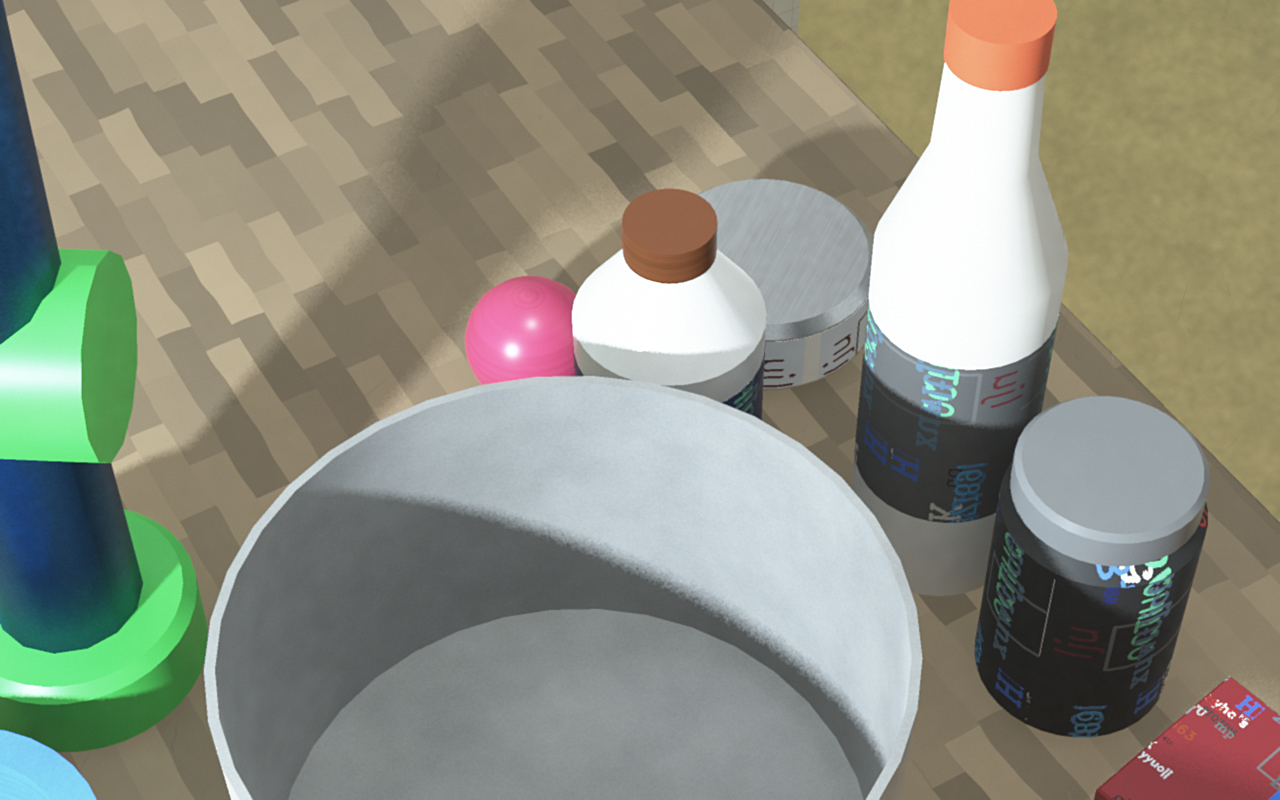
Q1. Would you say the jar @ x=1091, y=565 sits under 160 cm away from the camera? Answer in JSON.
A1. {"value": true}

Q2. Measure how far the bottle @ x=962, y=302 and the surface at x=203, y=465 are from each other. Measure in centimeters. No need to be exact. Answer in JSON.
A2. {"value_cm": 30}

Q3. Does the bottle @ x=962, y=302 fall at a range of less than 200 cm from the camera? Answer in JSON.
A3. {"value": true}

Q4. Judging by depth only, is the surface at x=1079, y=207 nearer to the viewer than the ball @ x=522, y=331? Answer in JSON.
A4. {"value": false}

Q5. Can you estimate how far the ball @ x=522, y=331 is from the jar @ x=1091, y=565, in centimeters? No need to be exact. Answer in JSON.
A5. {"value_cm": 23}

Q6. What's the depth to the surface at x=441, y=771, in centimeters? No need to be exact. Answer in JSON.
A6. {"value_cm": 77}

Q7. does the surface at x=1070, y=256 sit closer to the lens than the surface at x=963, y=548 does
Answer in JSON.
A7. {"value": false}

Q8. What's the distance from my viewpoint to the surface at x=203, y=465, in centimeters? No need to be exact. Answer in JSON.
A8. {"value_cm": 86}

